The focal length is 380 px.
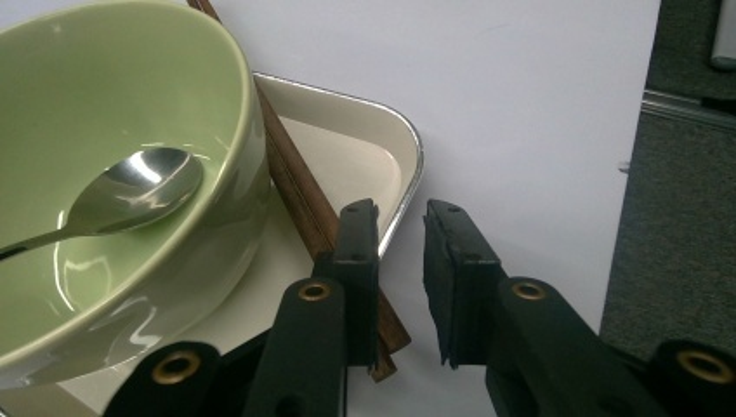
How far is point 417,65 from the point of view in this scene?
0.196 metres

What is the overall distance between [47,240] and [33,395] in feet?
0.164

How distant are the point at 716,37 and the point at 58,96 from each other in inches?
59.31

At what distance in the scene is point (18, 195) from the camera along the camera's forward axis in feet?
0.452

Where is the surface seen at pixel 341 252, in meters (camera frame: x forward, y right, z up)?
(0.077, -0.005, -0.009)

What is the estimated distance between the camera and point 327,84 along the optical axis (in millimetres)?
197

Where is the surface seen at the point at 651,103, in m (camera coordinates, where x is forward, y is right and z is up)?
(1.005, 0.764, 0.282)

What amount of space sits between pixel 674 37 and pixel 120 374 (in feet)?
4.978

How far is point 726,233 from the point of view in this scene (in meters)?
0.810

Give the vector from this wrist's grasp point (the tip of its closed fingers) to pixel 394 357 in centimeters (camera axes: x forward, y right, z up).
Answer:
(1.3, 0.0, -4.3)

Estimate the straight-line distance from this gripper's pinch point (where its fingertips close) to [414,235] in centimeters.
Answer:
3.6

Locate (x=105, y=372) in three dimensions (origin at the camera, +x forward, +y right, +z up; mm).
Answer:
(131, -92, -57)

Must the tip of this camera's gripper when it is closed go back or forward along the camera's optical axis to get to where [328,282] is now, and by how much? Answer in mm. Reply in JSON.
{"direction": "back", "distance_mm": 40}

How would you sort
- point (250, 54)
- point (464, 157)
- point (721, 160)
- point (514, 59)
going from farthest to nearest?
point (721, 160), point (250, 54), point (514, 59), point (464, 157)

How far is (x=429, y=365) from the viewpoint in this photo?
4.83 inches

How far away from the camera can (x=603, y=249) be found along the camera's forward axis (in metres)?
0.135

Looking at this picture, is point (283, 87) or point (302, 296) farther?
point (283, 87)

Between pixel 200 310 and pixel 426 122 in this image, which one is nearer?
pixel 200 310

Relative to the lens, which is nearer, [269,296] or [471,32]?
[269,296]

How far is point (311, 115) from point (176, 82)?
0.189 ft

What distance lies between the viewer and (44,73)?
134 millimetres

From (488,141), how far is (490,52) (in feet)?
0.195

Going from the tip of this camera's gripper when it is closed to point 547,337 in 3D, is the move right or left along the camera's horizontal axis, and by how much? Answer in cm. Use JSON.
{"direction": "right", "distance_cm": 1.9}

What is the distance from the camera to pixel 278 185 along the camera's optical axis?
152mm

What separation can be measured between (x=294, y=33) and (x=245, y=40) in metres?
0.030

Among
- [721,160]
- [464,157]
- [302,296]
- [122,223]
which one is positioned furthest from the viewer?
[721,160]

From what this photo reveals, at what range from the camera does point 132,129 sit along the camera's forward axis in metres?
0.155
